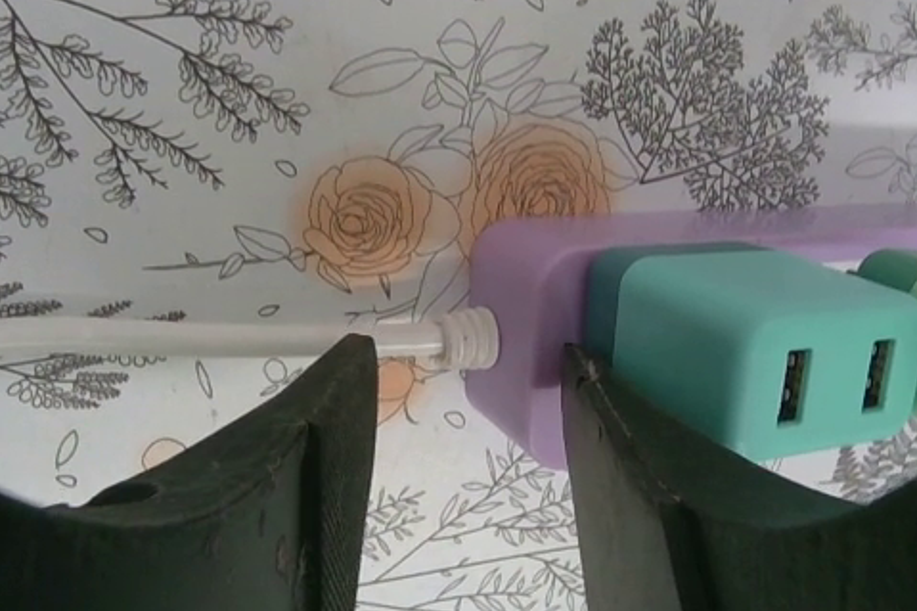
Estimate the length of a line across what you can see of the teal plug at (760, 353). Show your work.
True size ≈ 5.7 cm
Edges: (586, 314), (914, 389)
Apparent size = √((914 − 586)² + (389 − 314)²) = 336 px
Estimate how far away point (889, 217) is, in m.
0.201
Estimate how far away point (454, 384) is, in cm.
17.9
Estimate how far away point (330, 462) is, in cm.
9.8
